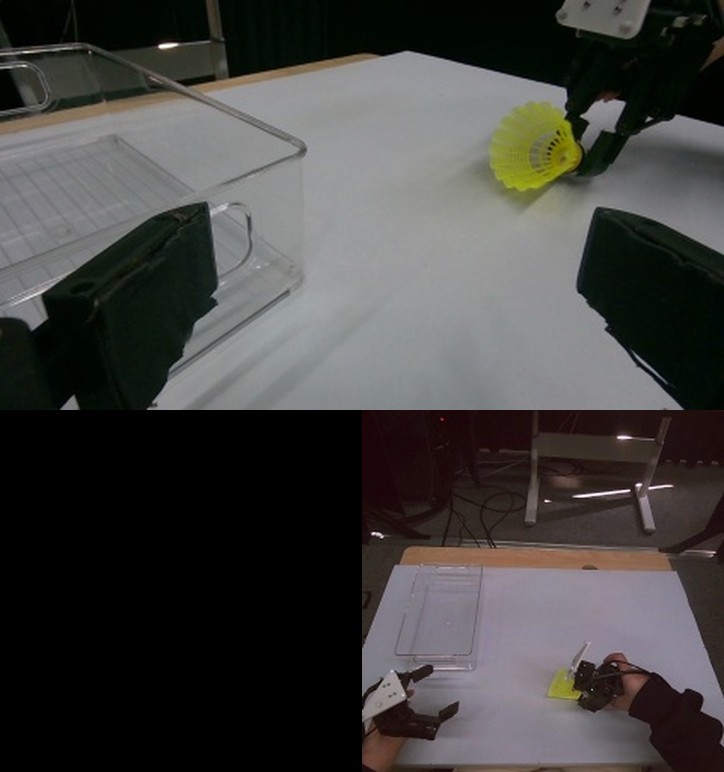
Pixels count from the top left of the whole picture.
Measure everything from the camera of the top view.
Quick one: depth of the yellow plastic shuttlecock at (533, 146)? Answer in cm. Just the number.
28.5

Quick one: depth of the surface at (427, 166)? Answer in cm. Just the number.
32.2

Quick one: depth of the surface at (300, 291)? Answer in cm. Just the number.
19.5

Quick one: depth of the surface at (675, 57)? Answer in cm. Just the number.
24.6

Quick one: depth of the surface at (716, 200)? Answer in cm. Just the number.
31.2

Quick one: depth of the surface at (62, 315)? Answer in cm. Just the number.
5.3

